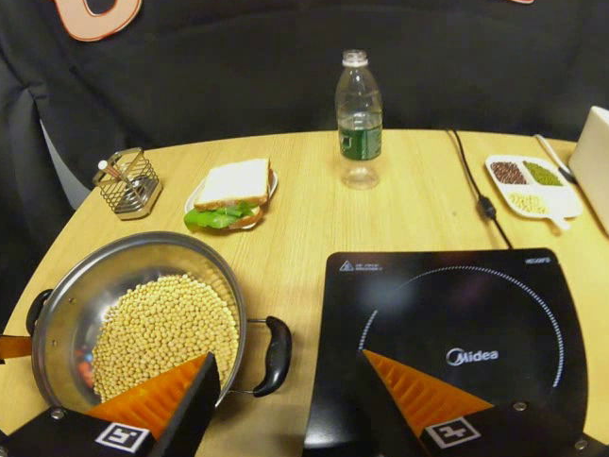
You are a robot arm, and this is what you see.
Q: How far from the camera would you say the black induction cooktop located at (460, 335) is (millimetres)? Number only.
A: 206
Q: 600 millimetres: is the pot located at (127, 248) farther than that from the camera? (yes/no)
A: No.
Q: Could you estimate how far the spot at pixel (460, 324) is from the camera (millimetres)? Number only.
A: 214
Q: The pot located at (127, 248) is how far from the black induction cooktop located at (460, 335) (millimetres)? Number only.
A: 329
